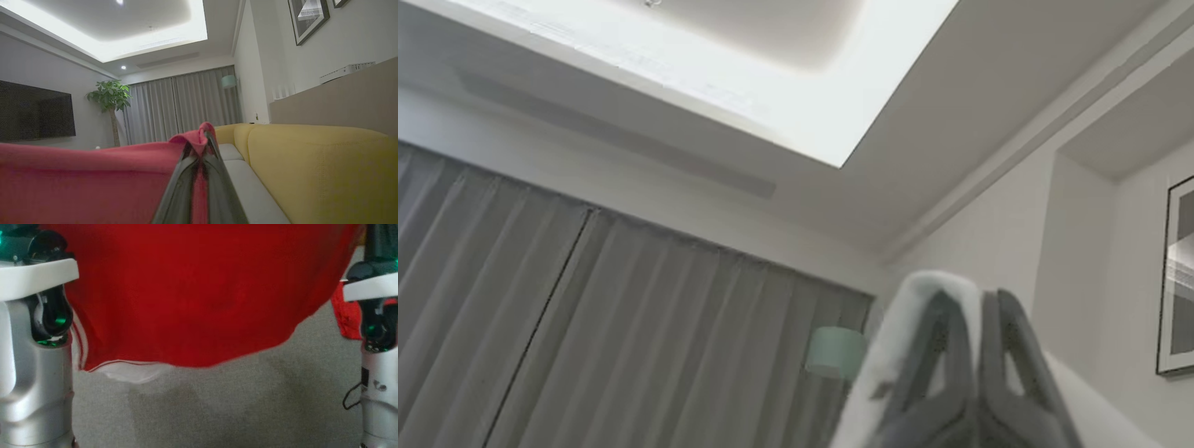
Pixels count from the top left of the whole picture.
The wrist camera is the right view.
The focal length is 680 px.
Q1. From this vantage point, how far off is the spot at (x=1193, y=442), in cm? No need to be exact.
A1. ~149 cm

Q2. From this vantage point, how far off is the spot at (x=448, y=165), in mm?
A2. ~3780 mm

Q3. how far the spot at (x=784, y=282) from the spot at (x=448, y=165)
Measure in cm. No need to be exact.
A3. ~173 cm

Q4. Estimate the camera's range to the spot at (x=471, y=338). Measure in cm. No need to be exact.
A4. ~354 cm

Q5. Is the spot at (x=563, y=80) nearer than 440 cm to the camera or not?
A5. yes

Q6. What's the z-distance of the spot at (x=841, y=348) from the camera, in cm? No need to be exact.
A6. ~332 cm

